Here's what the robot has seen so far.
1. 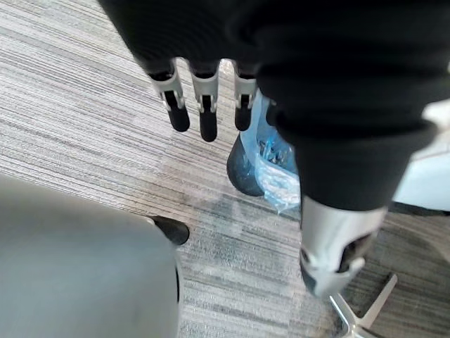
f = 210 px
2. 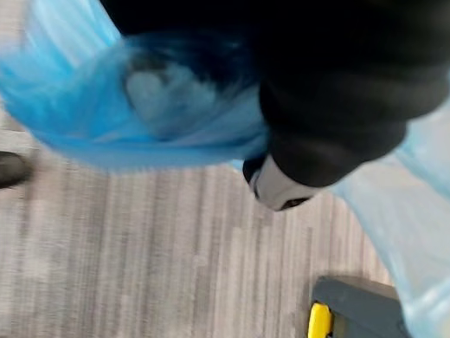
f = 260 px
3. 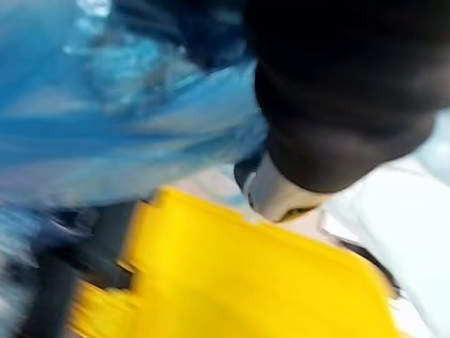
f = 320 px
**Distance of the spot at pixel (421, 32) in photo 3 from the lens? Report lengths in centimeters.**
4.3 centimetres.

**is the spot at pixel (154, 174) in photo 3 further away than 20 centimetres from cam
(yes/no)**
No.

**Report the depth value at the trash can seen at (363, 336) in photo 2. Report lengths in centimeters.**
65.8 centimetres.

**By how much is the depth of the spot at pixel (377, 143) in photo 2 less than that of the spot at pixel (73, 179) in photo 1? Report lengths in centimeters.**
44.6 centimetres.

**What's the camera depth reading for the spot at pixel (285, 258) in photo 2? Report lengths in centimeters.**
84.1 centimetres.

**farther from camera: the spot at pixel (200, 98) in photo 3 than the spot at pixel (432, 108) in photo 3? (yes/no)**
Yes.

